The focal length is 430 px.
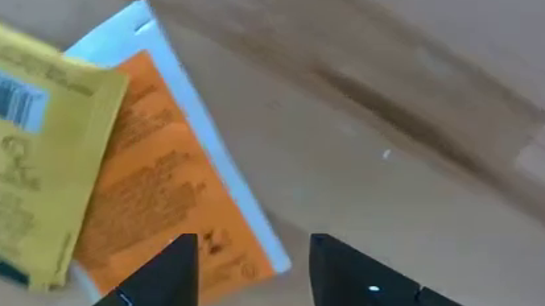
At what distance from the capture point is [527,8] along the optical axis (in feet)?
0.353

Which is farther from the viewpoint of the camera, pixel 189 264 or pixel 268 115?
pixel 268 115

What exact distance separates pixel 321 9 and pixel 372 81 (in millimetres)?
22

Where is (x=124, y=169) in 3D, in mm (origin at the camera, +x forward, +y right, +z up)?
(116, -41, -5)

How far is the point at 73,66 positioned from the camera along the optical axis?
4.24 inches

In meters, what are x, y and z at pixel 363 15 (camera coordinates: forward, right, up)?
(0.107, 0.021, 0.033)

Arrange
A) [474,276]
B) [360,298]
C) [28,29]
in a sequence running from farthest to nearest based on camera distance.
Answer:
[474,276] → [28,29] → [360,298]

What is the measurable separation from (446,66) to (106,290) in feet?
0.379

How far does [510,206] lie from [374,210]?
36 mm

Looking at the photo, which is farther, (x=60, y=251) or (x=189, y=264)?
(x=60, y=251)

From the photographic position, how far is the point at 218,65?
0.362 ft

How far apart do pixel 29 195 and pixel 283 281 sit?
8.0 centimetres

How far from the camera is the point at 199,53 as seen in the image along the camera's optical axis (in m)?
0.110

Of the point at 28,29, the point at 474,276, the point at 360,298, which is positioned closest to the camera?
the point at 360,298

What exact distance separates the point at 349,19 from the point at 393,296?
0.066 meters

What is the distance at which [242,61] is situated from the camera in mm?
110

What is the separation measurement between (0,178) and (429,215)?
0.124m

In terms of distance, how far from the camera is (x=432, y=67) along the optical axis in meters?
0.111

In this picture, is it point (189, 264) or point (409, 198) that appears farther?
point (409, 198)

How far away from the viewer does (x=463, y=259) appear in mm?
127

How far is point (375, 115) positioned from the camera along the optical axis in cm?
11.5

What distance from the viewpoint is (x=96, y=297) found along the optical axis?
0.433 feet

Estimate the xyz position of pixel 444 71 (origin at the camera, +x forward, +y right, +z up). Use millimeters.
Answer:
(112, 41, 20)
